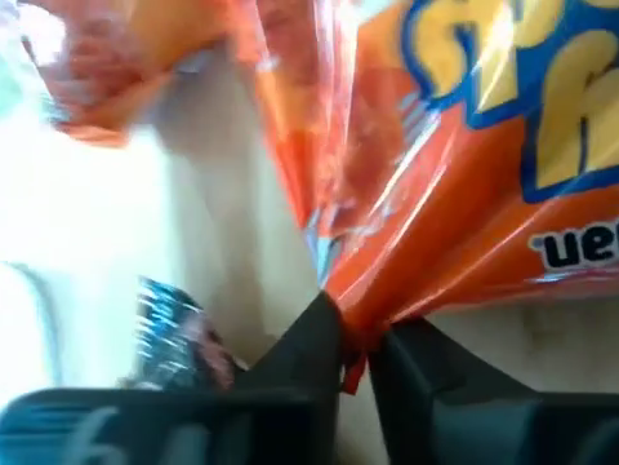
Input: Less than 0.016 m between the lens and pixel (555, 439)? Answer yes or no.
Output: No
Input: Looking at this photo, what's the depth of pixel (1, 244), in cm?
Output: 21.4 cm
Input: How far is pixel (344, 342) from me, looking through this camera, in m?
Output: 0.085 m
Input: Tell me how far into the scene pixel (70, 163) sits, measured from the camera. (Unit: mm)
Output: 181 mm
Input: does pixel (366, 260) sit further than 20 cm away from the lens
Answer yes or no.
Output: No
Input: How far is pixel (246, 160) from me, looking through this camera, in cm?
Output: 13.4 cm
